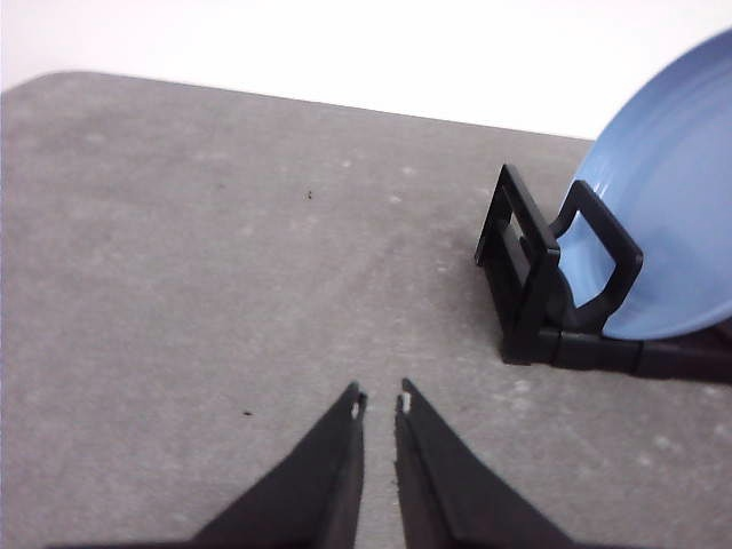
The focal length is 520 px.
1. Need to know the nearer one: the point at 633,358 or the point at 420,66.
point at 633,358
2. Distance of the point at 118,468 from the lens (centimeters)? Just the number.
22.0
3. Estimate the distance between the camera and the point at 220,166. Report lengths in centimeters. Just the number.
48.6
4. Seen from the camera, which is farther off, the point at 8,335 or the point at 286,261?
point at 286,261
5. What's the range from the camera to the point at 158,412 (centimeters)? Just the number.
24.7
